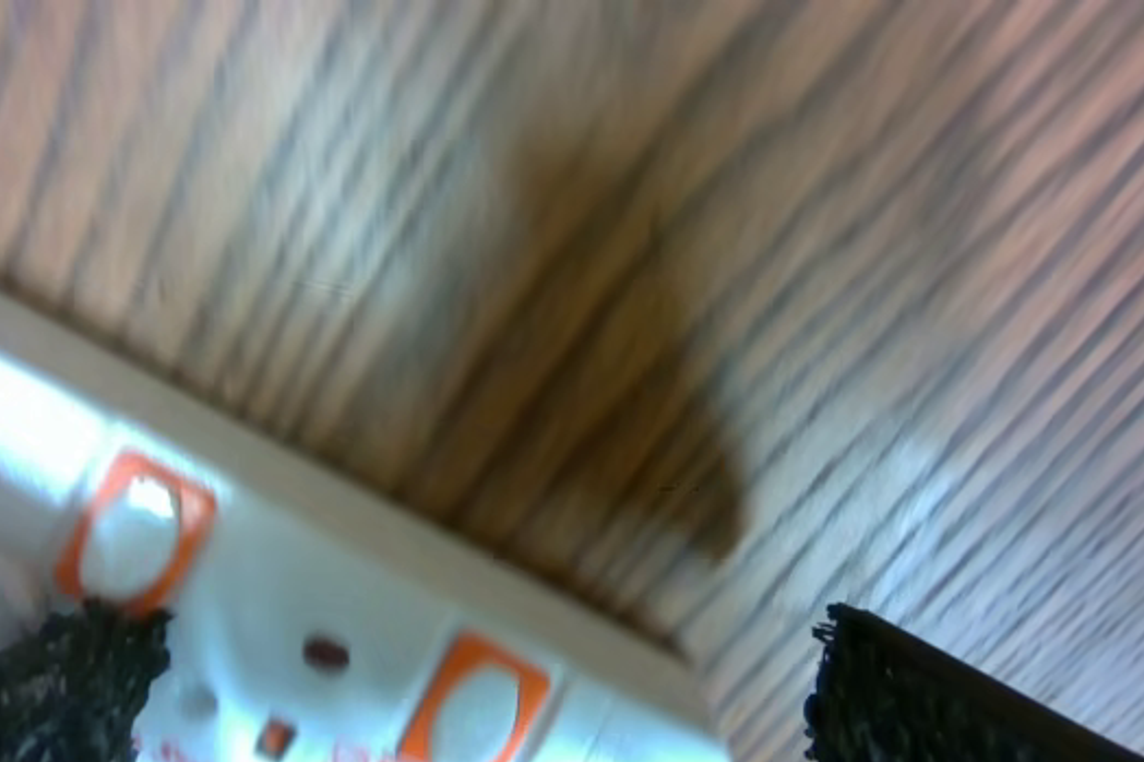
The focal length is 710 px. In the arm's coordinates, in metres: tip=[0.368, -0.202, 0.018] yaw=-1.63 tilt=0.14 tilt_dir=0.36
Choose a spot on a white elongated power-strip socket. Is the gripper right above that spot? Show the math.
White elongated power-strip socket: pixel (385, 664)
Spot straight below the gripper: (489, 619)
Gap right in the image ~ -0.015 m
Gap up in the image ~ -0.005 m
Image right, in the arm's axes = (cos(yaw), sin(yaw)) = (cos(-1.63), sin(-1.63)) = (-0.059, -0.998)
Image up, in the arm's axes = (-sin(yaw), cos(yaw)) = (0.998, -0.059)
Move = gap right * image right + gap up * image up = -0.015 * (-0.059, -0.998) + (-0.005) * (0.998, -0.059) = (-0.004, 0.015) m
New position = tip + move = (0.368, -0.202) + (-0.004, 0.015) = (0.364, -0.187) m
Length of the move = sqrt((-0.004)**2 + 0.015**2) = 0.016 m
Lined up (within 0.02 m)? 0.016 < 0.02, so yes
